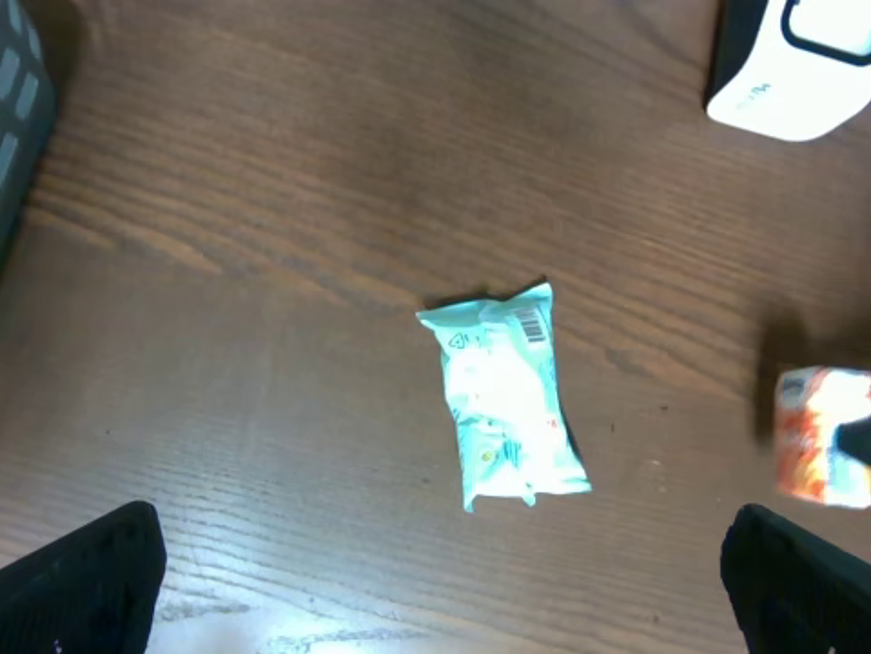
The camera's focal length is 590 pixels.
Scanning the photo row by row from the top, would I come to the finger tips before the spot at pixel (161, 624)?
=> yes
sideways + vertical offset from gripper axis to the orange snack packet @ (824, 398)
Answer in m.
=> 0.223 metres right and 0.113 metres down
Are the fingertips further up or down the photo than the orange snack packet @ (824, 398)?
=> down
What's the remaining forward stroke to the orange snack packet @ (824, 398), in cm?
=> 21.6 centimetres
